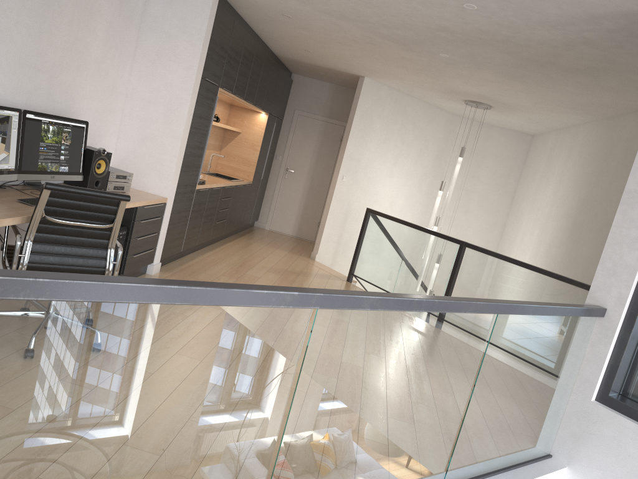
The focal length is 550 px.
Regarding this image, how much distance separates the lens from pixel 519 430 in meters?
2.78

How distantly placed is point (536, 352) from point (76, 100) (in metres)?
3.74

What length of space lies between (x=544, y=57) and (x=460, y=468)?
335cm

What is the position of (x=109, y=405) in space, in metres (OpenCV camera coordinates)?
(-0.51, 0.41, 1.35)

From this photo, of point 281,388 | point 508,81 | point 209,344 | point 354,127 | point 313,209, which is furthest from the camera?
point 313,209

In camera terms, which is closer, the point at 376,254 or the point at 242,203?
the point at 376,254

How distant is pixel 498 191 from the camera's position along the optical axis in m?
9.25

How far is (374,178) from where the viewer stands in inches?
329

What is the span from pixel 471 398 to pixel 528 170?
713 cm

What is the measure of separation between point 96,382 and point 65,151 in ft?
10.5

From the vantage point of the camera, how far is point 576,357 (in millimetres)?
2958

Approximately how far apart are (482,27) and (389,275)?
3.37 metres

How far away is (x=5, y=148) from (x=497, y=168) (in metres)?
7.60

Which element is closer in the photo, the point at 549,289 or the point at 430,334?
the point at 430,334

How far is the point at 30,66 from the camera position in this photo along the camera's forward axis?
3.68m

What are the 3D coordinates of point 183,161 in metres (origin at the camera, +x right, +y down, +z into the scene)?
(-1.29, -0.74, 5.27)

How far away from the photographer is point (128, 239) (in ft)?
15.0

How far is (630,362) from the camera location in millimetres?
3014

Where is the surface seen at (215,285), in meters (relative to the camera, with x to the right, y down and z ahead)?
(-0.27, 0.12, 1.44)

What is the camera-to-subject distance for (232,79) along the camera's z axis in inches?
239

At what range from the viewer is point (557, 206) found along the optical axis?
6952 mm

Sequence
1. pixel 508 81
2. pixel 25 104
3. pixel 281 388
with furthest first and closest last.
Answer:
pixel 508 81 > pixel 25 104 > pixel 281 388
